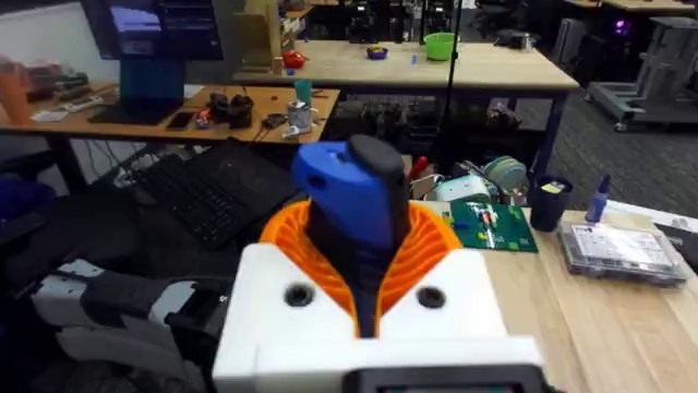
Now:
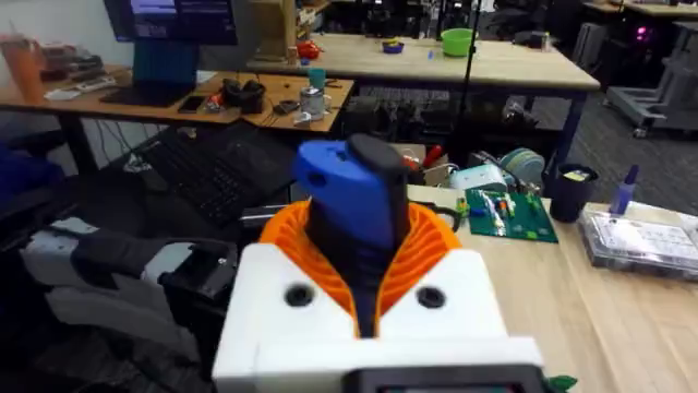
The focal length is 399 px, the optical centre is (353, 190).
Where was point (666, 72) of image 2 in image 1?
[644, 66]
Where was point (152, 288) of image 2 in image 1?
[159, 327]
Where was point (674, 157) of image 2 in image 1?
[654, 150]
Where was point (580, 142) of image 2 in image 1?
[564, 138]
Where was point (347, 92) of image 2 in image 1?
[333, 102]
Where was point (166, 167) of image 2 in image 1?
[159, 190]
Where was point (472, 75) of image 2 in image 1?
[455, 81]
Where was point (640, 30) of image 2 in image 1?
[619, 24]
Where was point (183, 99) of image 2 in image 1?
[171, 116]
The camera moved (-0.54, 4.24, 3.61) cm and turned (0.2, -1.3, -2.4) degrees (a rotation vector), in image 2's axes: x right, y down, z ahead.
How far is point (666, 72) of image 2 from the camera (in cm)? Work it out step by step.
In image 1: (644, 66)
Lens distortion: small
Without the rotation = (644, 66) rotated by (-0.2, 1.3, 2.4) degrees = (663, 78)
Disparity in y = 78 - 72 = 6 px, too small to triangulate
Depth by eye ≈ 329.0 cm
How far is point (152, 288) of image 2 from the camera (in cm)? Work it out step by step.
In image 1: (159, 327)
Lens distortion: small
Without the rotation = (159, 327) rotated by (-0.2, 1.3, 2.4) degrees = (164, 319)
Disparity in y = 319 - 288 = 31 px
Pixels from centre = 319 - 190 = 129 px
Depth = (focal length * move down - pixels from centre * move ahead) / disparity = (399 * 4.24 - 129 * 3.61) / 31 = (1691.76 - 465.69) / 31 = 1226.07 / 31 = 39.6 cm
